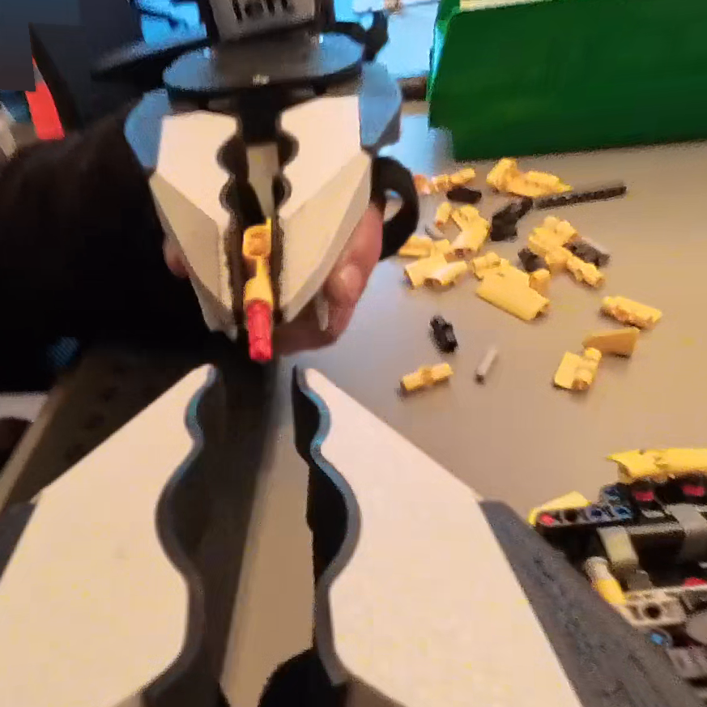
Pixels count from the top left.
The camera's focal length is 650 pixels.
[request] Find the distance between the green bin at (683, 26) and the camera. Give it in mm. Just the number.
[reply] 468
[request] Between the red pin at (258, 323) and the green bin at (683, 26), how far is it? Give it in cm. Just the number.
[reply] 42.9
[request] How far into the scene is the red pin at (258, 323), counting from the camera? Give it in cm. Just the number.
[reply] 15.1
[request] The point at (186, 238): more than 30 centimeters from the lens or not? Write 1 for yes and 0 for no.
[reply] 0
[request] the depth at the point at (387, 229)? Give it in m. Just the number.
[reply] 0.237
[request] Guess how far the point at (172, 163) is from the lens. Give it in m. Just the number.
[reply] 0.196
